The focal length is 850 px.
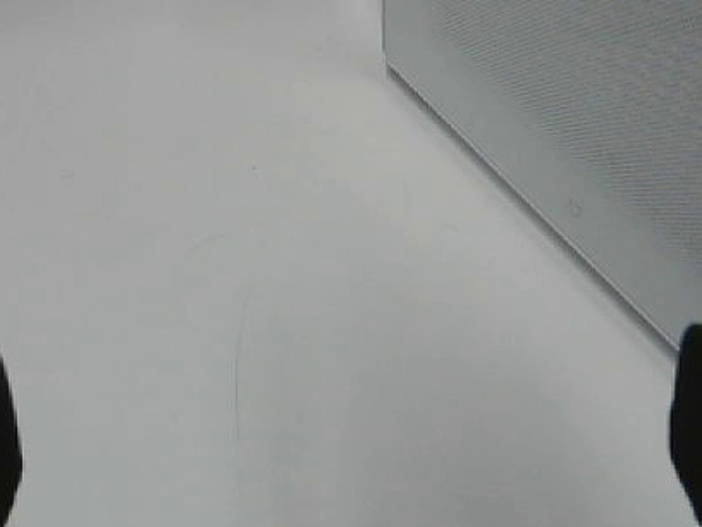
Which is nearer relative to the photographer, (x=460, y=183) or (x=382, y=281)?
(x=382, y=281)

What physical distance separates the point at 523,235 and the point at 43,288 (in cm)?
26.0

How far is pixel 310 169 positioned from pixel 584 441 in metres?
0.219

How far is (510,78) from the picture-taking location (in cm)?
43.1

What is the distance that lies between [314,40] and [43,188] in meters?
0.206

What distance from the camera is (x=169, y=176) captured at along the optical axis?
50.5 centimetres

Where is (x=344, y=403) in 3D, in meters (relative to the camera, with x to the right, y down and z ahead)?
(-0.003, 0.066, 0.405)

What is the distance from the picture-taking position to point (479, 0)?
426 millimetres

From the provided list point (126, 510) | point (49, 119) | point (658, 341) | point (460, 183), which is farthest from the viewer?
point (49, 119)

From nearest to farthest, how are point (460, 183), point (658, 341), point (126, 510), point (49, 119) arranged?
point (126, 510) → point (658, 341) → point (460, 183) → point (49, 119)

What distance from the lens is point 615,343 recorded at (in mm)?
419

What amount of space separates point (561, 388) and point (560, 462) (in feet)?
0.123

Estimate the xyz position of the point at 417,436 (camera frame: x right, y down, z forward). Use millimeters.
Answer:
(30, 78, 393)

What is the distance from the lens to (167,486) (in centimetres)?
38.4

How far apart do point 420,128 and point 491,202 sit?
2.89 inches

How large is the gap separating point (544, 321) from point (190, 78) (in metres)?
0.287

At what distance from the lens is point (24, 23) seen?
2.001 ft

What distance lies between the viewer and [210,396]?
41.0 cm

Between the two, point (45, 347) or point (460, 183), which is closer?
point (45, 347)

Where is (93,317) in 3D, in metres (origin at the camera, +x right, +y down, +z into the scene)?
(-0.133, 0.028, 0.443)

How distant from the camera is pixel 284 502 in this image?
0.377m

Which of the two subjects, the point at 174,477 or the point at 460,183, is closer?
the point at 174,477

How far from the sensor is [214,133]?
52.6 centimetres
